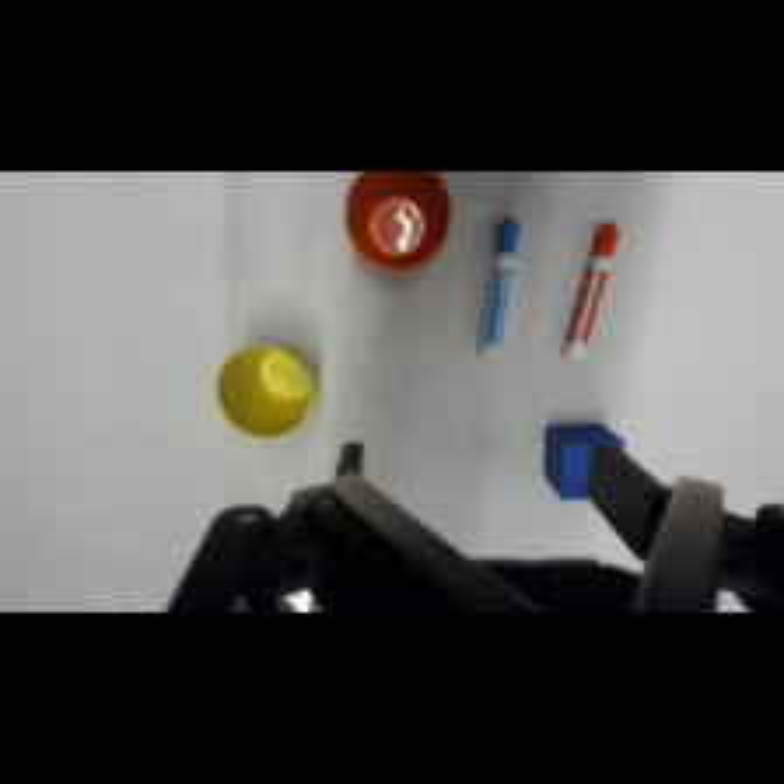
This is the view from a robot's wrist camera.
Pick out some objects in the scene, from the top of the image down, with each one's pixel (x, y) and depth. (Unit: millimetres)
- orange bowl: [397, 222], 381 mm
- red marker: [593, 285], 378 mm
- blue marker: [498, 295], 383 mm
- yellow cup: [267, 393], 419 mm
- blue cube: [568, 449], 382 mm

